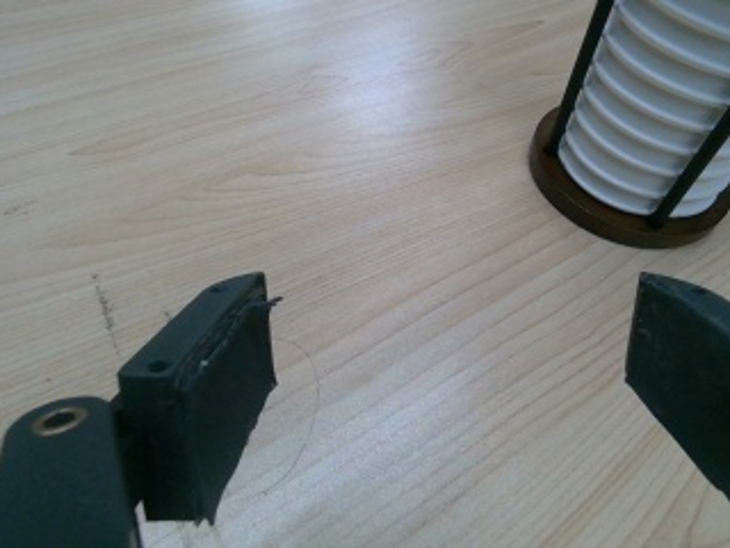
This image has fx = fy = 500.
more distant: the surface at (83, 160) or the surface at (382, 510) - The surface at (83, 160)
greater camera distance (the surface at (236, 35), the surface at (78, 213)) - The surface at (236, 35)
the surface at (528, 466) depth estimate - 17 cm
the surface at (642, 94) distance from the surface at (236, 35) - 25 cm
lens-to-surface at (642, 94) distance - 19 cm
